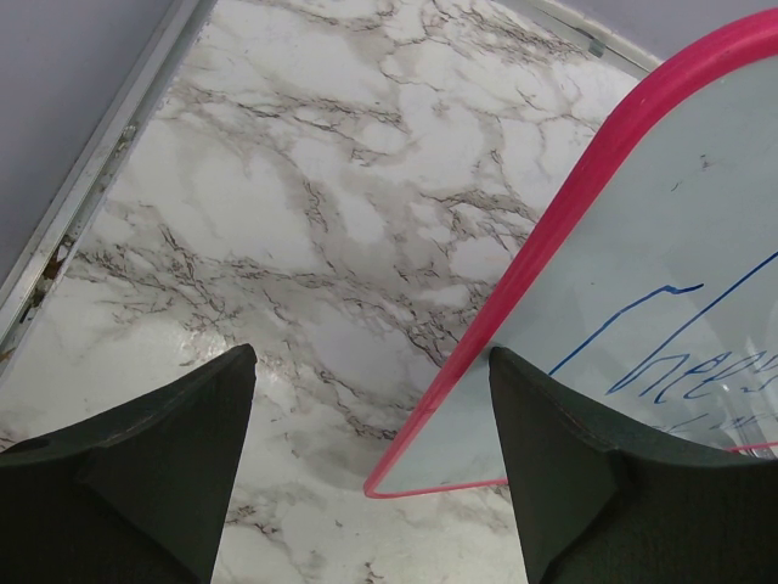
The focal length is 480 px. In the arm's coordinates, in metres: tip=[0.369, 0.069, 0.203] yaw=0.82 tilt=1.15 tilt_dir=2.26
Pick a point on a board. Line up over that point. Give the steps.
Board: pixel (638, 292)
Going straight down, the gripper lands at: (305, 393)
Error right in the image ≈ 0.068 m
Error up in the image ≈ 0.015 m
Image right, in the arm's axes = (cos(yaw), sin(yaw)) = (cos(0.82), sin(0.82)) = (0.682, 0.731)
Image up, in the arm's axes = (-sin(yaw), cos(yaw)) = (-0.731, 0.682)
Move = error right × image right + error up × image up = 0.068 × (0.682, 0.731) + 0.015 × (-0.731, 0.682) = (0.035, 0.060) m
Target = tip + move = (0.369, 0.069) + (0.035, 0.060) = (0.404, 0.129) m
Distance to move = √(0.035² + 0.060²) = 0.069 m
Lined up before moving (within 0.02 m)? 0.069 ≥ 0.02, so no
